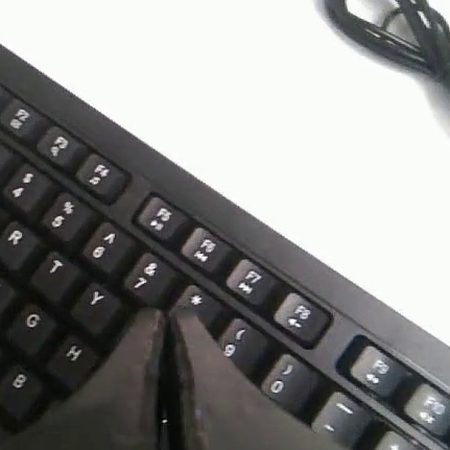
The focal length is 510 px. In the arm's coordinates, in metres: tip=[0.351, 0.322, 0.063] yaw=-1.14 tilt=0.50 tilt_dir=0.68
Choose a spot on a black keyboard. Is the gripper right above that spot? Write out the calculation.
Black keyboard: pixel (4, 226)
Where the gripper would land: (182, 349)
Offset right in the picture ≈ -0.067 m
Offset up in the picture ≈ 0.042 m
Picture right, in the arm's axes = (cos(yaw), sin(yaw)) = (cos(-1.14), sin(-1.14)) = (0.418, -0.909)
Picture up, in the arm's axes = (-sin(yaw), cos(yaw)) = (0.909, 0.418)
Move = offset right · picture right + offset up · picture up = -0.067 · (0.418, -0.909) + 0.042 · (0.909, 0.418) = (0.010, 0.078) m
New position = tip + move = (0.351, 0.322) + (0.010, 0.078) = (0.361, 0.400) m
Distance to move = √(0.010² + 0.078²) = 0.079 m
Lined up (within 0.02 m)? 0.079 ≥ 0.02, so no
